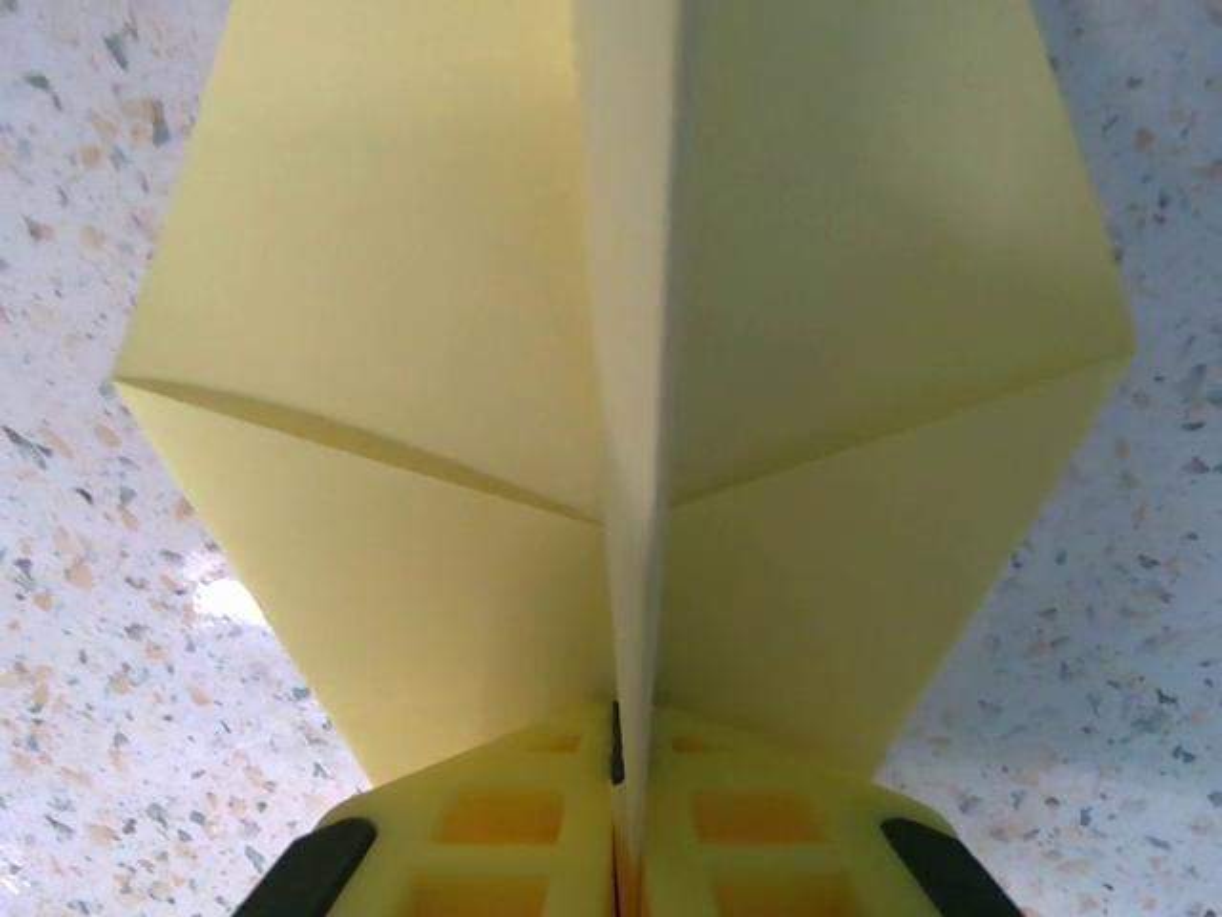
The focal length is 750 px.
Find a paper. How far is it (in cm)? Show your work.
Location: (600, 348)
Endpoints: (144, 426), (1087, 426)
Apparent size = 1087 − 144 = 943 px
Actual size ≈ 10.1 cm
Depth = focal length × actual size ÷ apparent size = 750 × 10.1 ÷ 943 = 8.0 cm
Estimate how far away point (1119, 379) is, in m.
0.08
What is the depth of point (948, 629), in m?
0.09
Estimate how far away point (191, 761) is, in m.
0.10
